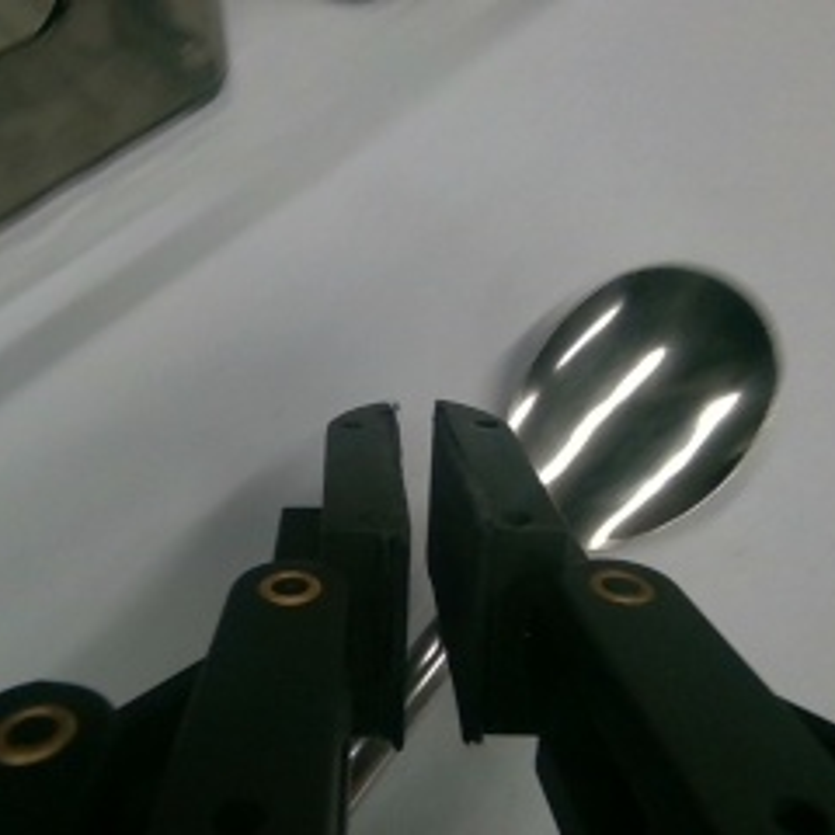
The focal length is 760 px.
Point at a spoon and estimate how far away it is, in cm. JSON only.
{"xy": [638, 408], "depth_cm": 11.2}
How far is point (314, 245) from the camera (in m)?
0.148
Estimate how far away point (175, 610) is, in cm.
11.7
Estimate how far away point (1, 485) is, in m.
0.125
